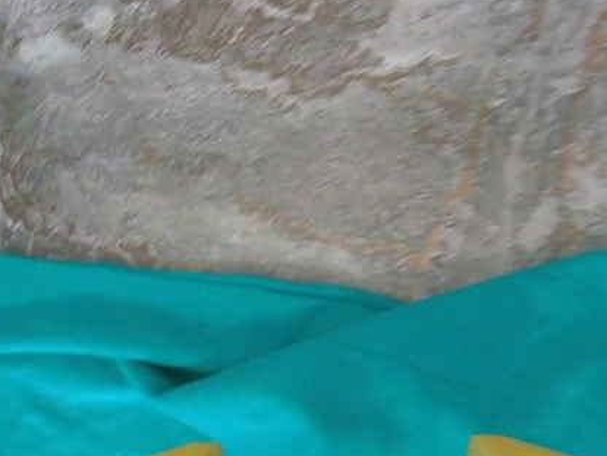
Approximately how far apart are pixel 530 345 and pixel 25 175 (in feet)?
0.722

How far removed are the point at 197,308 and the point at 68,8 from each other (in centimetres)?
14.5

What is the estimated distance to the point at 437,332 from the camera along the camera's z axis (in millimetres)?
161

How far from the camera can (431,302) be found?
16.5 centimetres

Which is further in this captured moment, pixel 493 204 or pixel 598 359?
pixel 493 204

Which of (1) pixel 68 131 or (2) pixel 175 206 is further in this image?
(1) pixel 68 131

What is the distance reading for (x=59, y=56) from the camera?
25.5 cm

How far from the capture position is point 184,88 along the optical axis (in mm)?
224

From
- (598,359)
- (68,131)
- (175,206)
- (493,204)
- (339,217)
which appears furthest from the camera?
(68,131)

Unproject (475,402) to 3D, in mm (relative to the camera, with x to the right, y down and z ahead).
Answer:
(48, 48, 153)

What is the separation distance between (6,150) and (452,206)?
0.667 feet

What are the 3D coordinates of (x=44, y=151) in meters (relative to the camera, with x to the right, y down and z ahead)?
(-0.112, -0.033, 0.256)

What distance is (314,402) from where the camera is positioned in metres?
0.166

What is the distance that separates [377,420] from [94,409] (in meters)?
0.127

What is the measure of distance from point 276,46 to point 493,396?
138 mm

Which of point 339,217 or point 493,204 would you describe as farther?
point 339,217

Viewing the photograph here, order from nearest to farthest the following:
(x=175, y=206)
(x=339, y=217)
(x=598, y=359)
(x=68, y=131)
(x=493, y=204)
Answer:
(x=598, y=359) → (x=493, y=204) → (x=339, y=217) → (x=175, y=206) → (x=68, y=131)

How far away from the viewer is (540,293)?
15.7 centimetres

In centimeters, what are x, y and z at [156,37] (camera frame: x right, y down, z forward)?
(-5.8, -7.5, 23.2)

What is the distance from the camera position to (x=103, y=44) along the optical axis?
0.244 metres

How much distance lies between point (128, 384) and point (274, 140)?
0.107 meters

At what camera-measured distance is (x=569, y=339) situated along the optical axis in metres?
0.152

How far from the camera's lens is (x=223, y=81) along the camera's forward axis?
21.6 centimetres
